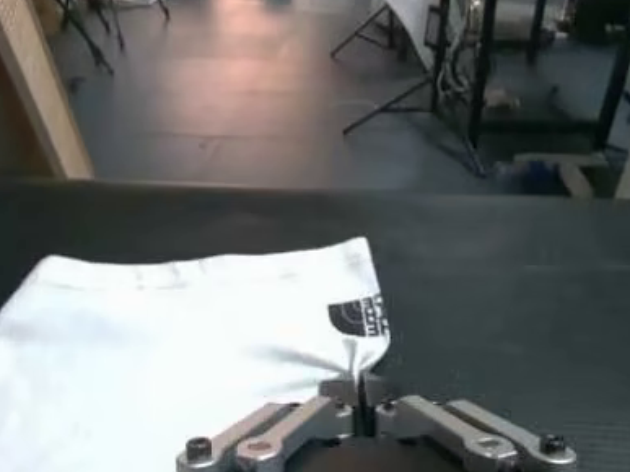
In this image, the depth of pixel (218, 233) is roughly 12.2 in.
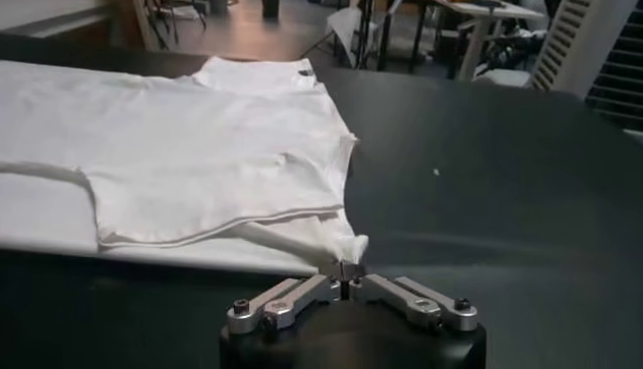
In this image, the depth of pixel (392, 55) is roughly 133.5 in.
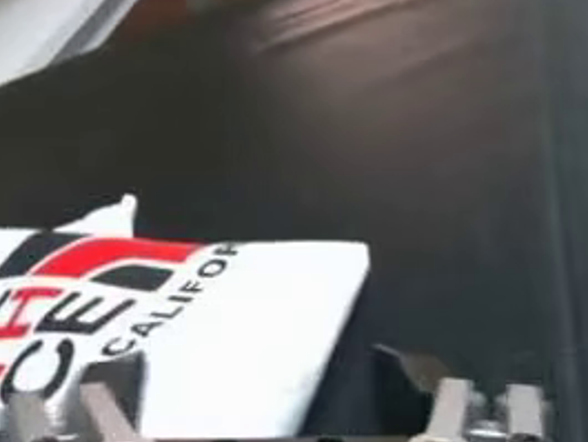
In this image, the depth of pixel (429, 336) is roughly 9.5 in.
